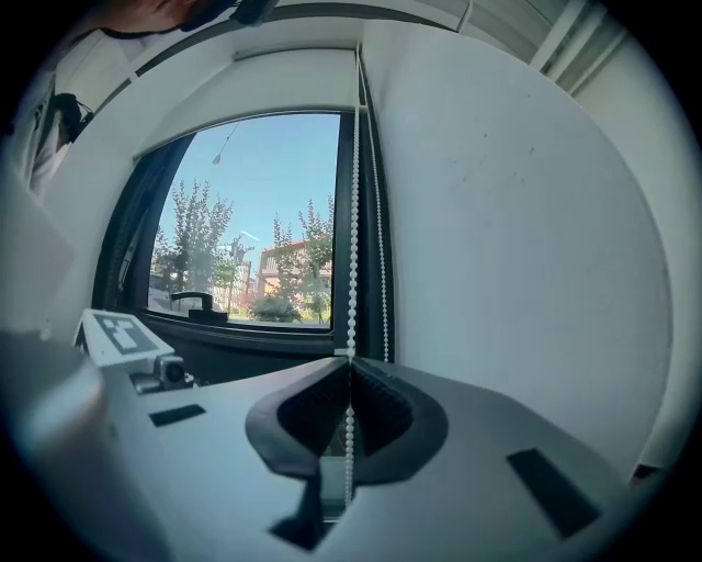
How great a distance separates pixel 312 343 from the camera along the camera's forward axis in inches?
9.48

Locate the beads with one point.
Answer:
(353, 220)

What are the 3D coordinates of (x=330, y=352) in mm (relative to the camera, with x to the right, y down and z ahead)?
(-31, 111, 235)

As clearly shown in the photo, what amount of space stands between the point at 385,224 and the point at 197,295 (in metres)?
0.44

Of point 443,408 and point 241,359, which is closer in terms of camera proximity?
point 443,408

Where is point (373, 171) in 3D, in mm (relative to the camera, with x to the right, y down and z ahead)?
(39, -188, 261)

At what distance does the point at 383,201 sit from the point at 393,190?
2.5 centimetres

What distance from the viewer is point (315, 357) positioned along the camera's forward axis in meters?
0.24

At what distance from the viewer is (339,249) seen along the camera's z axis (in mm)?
264

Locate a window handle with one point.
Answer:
[203,299]

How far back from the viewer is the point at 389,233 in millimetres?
239

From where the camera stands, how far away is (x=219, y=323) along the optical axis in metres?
0.33

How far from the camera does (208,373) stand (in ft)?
0.72

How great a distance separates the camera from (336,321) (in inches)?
9.63

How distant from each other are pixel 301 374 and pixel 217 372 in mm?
277

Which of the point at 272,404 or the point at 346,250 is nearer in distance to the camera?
the point at 272,404

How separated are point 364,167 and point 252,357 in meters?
0.38

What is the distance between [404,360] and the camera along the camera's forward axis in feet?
0.61
